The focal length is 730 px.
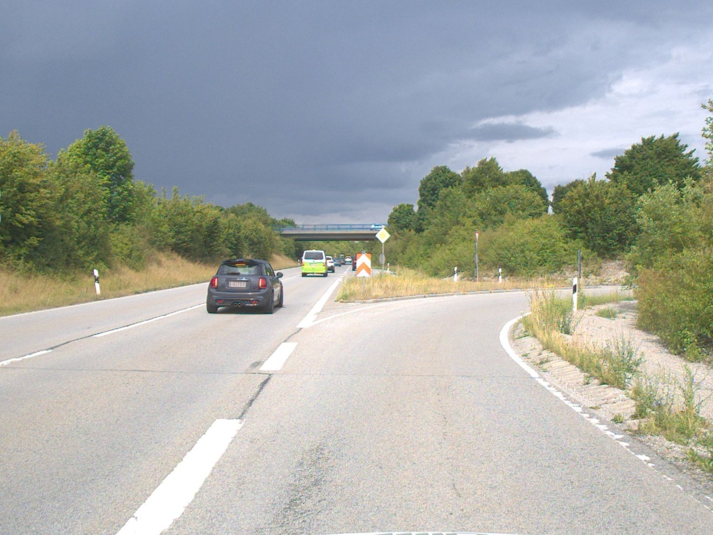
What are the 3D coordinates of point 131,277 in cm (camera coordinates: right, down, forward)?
(-1185, 49, 3897)

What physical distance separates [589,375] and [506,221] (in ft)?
154

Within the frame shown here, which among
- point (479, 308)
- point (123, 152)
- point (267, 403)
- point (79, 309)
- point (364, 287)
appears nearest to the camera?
point (267, 403)

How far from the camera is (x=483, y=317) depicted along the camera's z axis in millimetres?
18634

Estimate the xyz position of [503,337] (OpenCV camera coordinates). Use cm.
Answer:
(287, 130, 1403)

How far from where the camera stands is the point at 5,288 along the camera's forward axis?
2639cm

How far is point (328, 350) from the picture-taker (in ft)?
39.0

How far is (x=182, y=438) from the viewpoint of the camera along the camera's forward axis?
20.3 ft

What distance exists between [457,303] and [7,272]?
1741 centimetres

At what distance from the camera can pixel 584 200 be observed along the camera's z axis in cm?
4942

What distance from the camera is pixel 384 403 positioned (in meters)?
7.68

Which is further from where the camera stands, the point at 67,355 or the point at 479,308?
the point at 479,308

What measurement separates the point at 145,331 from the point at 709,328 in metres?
10.6

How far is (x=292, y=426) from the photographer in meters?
6.58

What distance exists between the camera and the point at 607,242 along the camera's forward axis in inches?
1876

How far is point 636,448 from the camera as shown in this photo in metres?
5.77

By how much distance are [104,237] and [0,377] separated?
30.0 metres

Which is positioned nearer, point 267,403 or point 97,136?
point 267,403

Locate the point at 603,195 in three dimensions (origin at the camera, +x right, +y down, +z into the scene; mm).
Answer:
(16726, -4652, 48492)

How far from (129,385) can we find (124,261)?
35906 mm

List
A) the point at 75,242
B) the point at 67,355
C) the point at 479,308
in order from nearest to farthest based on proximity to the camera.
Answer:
the point at 67,355, the point at 479,308, the point at 75,242

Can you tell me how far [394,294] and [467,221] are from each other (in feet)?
115

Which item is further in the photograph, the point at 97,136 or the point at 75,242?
the point at 97,136
